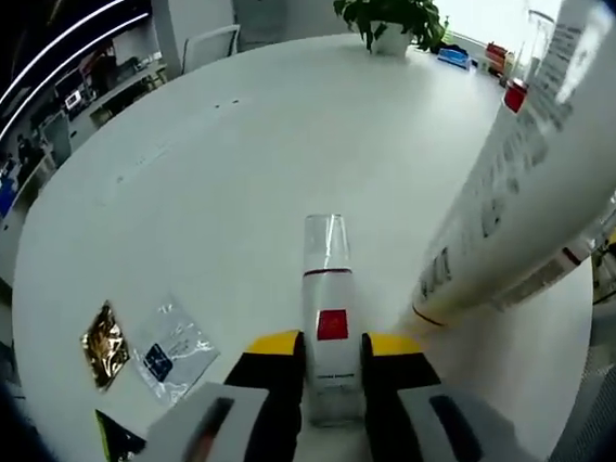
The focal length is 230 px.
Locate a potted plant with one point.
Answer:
(394, 13)

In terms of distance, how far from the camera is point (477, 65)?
65.2 cm

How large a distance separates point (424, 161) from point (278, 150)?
160mm

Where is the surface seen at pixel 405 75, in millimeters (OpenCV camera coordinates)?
(222, -372, 416)

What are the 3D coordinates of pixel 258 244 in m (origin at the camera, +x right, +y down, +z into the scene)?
(-0.037, 0.010, 0.169)

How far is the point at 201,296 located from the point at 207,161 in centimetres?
16.2

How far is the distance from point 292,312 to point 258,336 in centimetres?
2.7

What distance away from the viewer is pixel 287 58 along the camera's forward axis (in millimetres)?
543

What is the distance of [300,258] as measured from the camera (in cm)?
16.0

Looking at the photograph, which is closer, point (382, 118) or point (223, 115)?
point (382, 118)

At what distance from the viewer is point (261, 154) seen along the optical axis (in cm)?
23.5

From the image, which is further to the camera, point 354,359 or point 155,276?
point 155,276

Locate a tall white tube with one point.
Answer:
(540, 165)

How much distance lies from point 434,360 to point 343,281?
8.0cm

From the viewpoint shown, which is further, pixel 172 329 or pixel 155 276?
pixel 155 276

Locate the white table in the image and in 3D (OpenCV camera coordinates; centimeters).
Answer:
(247, 132), at (-7.9, -12.4, 26.7)

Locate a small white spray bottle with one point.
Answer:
[332, 328]

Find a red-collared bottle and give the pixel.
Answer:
(515, 97)

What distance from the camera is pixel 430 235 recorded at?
0.162m

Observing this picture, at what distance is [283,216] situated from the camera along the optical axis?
0.600 feet

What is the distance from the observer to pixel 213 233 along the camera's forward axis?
0.585ft

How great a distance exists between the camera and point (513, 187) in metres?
0.037
